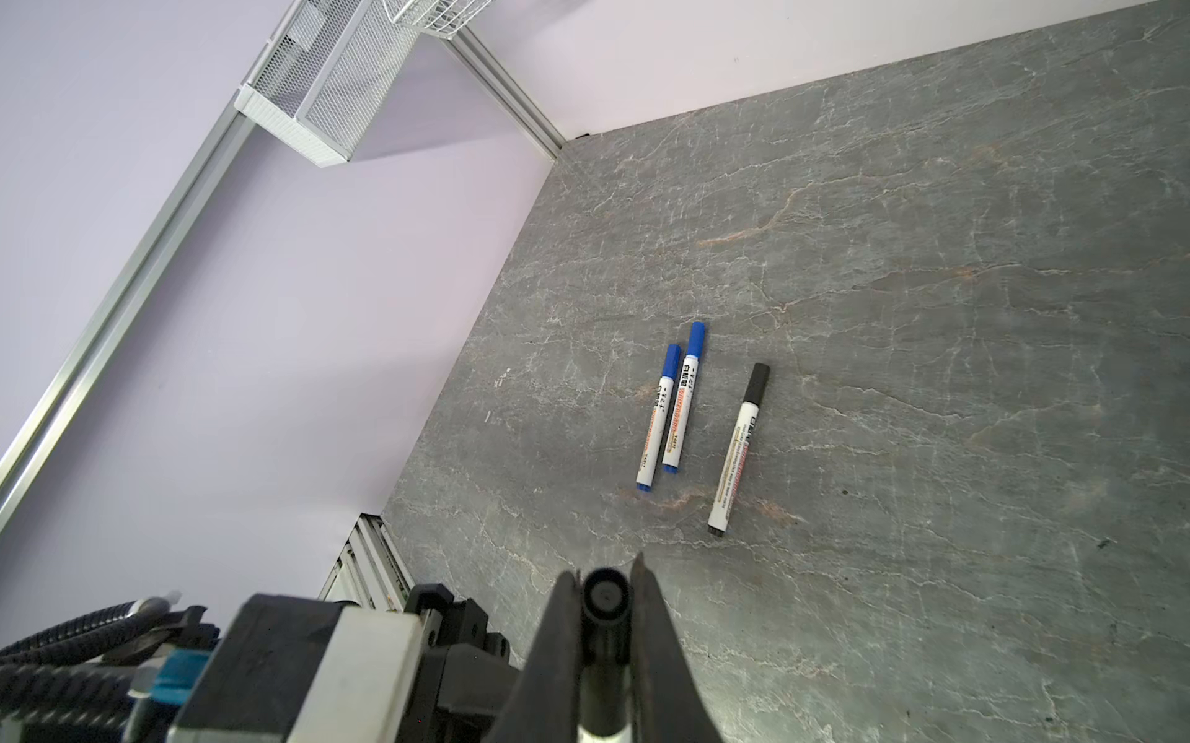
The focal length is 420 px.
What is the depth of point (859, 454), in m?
0.295
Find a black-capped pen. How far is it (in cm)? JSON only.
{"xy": [739, 451], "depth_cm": 33.8}
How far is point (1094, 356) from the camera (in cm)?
24.0
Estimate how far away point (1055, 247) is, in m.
0.269
